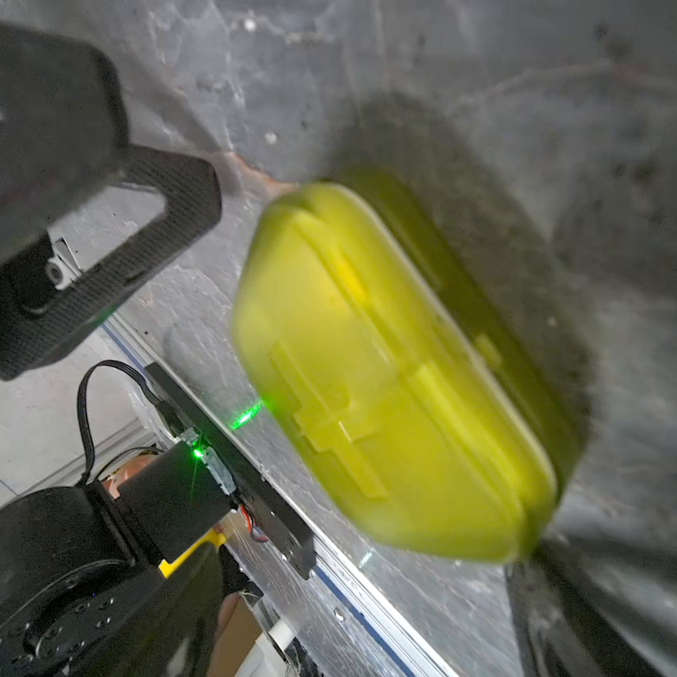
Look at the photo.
the translucent yellow-green lid separation from fingertips = 0.053 m.
